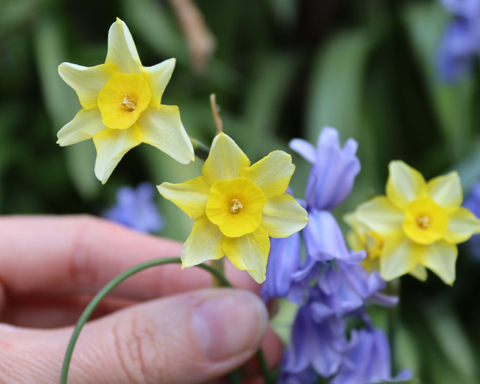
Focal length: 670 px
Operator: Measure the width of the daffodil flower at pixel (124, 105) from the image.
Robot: ~1.3 inches.
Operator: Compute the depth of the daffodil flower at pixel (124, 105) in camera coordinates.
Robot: ~5.9 inches.
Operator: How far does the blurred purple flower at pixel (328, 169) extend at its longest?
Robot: ~0.8 inches.
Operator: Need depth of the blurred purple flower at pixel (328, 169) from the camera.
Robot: ~6.6 inches.
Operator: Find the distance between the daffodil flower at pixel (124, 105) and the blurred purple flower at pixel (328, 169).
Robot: ~2.1 inches.
